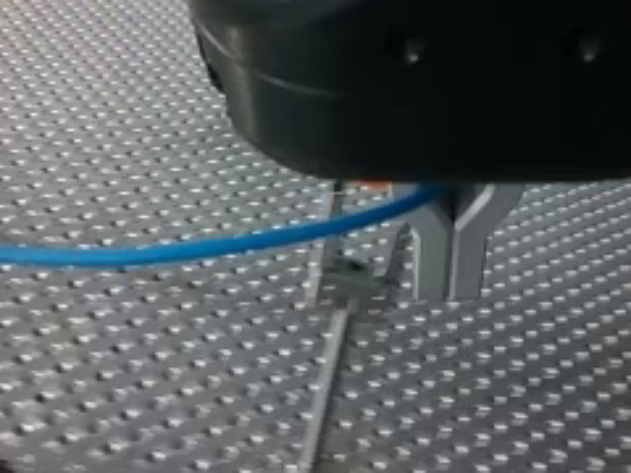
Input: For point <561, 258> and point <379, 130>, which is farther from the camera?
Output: Point <561, 258>.
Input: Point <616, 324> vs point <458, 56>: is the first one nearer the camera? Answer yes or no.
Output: No.
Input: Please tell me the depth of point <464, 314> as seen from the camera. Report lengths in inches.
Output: Around 18.9 inches.
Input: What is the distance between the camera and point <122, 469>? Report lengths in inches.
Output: Around 14.3 inches.
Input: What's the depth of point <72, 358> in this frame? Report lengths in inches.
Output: Around 16.2 inches.
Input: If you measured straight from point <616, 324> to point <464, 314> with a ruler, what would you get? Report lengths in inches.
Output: Around 4.0 inches.
